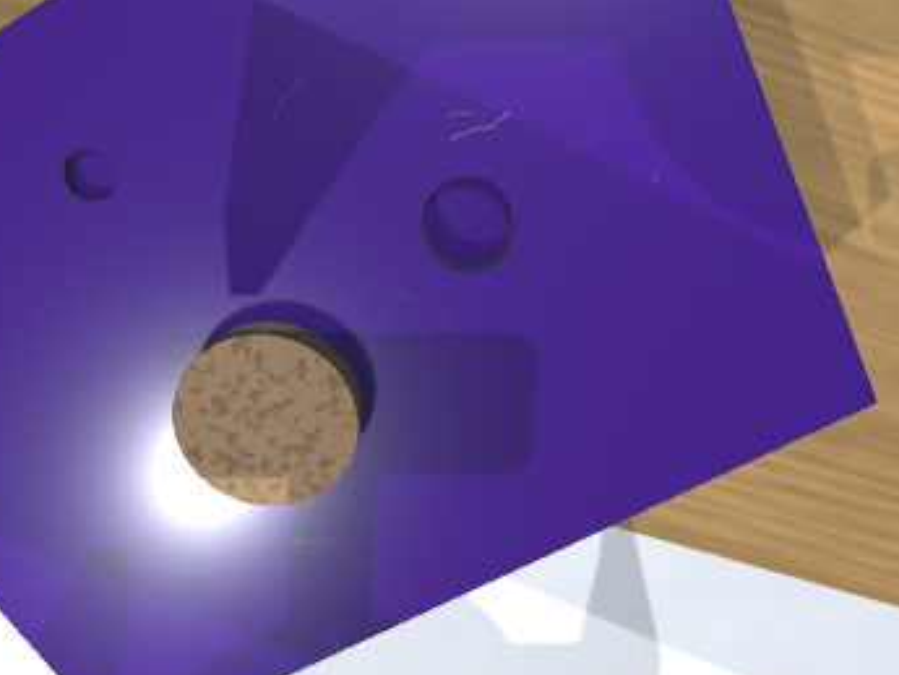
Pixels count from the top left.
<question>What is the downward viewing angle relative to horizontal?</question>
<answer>74°</answer>
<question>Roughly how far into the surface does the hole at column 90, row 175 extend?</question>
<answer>0.4 cm</answer>
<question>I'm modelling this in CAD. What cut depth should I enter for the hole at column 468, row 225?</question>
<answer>0.7 cm</answer>
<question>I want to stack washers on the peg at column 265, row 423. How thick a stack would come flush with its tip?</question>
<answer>0.8 cm</answer>
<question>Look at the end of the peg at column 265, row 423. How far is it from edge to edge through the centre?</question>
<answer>3.1 cm</answer>
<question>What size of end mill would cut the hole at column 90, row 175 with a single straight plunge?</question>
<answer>0.8 cm</answer>
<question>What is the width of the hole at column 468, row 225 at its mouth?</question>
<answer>1.6 cm</answer>
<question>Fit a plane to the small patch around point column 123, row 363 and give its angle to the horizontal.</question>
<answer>0°</answer>
